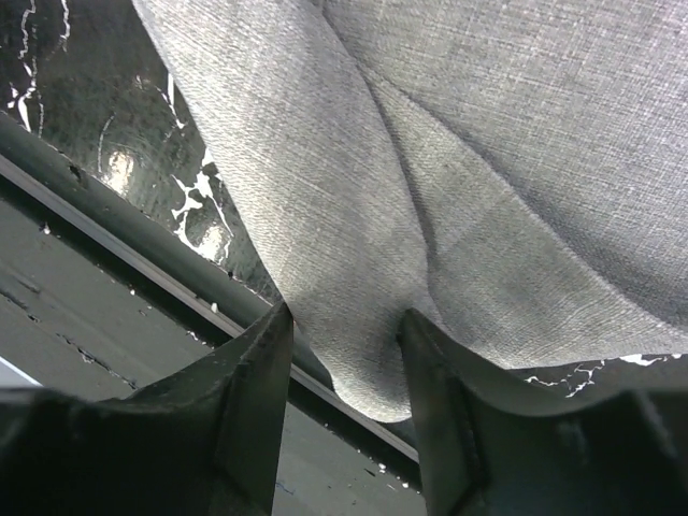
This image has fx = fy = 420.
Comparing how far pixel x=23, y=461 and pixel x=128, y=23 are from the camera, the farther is pixel x=128, y=23.
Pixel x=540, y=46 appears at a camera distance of 11 cm.
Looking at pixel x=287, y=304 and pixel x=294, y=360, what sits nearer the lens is pixel x=287, y=304.
